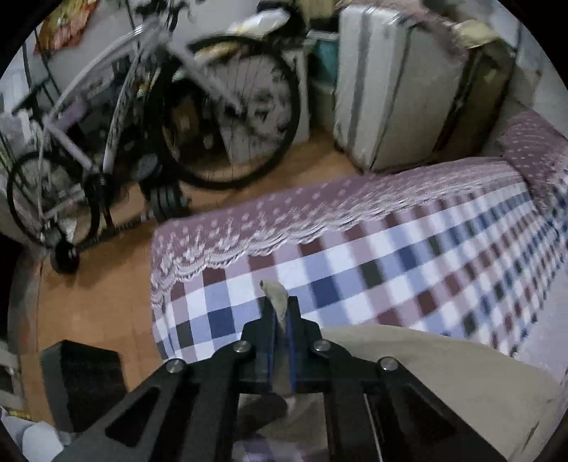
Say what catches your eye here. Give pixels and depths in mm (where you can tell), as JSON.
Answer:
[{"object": "black box", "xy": [85, 372]}, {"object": "pale suitcase", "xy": [390, 89], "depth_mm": 462}, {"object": "checked bed cover", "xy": [390, 256], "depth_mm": 173}, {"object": "beige garment", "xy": [443, 372]}, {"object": "wooden floor", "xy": [106, 284], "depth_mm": 696}, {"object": "bicycle", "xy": [177, 124], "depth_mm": 697}]

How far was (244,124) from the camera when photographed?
2.585 ft

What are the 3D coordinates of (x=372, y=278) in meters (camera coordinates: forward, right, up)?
(0.165, 0.075, -0.027)

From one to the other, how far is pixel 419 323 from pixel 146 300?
0.81m

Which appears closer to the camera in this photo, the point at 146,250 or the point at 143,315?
the point at 143,315

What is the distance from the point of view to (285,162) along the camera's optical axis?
93.5cm

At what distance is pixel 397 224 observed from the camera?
18.8 cm

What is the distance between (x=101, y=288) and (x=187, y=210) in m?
0.53

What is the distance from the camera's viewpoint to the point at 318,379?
0.06m

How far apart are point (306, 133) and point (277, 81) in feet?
1.06

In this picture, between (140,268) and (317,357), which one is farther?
(140,268)

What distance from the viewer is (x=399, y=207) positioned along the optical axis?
0.662ft

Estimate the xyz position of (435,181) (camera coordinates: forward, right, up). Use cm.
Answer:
(22.5, 20.5, 8.5)

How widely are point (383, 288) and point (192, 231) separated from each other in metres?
0.20

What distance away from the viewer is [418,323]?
144 mm

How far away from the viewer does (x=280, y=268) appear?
0.599 feet

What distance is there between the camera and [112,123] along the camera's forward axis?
458 mm

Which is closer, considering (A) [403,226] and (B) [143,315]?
(A) [403,226]
